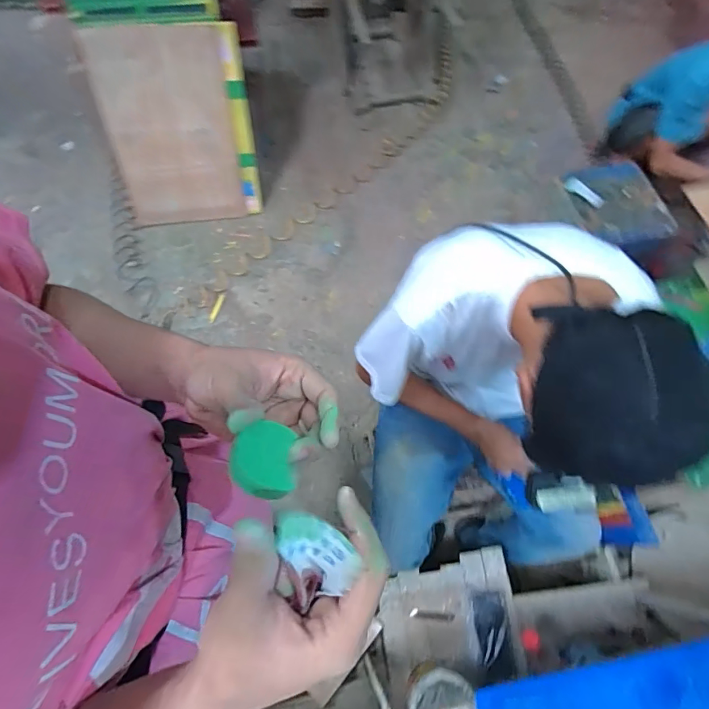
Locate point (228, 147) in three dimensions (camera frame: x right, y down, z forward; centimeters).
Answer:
(-46.6, -76.5, 163.1)

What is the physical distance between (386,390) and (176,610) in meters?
0.436

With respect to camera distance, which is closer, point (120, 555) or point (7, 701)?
point (7, 701)

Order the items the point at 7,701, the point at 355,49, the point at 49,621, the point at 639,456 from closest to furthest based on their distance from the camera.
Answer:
1. the point at 7,701
2. the point at 49,621
3. the point at 639,456
4. the point at 355,49

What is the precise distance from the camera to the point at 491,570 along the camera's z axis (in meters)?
1.046

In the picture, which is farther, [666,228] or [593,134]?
[593,134]

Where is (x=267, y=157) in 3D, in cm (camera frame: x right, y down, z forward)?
(-38.1, -85.9, 192.2)

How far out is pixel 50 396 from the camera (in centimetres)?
25.5

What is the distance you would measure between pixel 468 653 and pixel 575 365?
2.753 feet

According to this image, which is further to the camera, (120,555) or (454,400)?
(454,400)

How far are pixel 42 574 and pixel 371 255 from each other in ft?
5.446

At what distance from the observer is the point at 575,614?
3.326 feet

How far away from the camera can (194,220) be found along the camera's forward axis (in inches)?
69.45

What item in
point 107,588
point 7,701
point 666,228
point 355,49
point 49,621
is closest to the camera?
point 7,701

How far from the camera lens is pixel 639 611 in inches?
39.90

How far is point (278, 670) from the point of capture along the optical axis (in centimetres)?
21.2

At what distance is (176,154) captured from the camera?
5.320 feet

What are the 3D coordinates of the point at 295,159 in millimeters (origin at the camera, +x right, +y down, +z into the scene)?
(-260, -862, 1945)

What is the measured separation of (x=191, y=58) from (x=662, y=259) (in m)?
1.620

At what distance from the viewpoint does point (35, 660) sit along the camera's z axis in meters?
0.216

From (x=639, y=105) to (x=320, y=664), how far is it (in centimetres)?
225.0

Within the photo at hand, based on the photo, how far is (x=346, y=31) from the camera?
2.193 metres

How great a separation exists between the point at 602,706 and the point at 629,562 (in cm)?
70.6
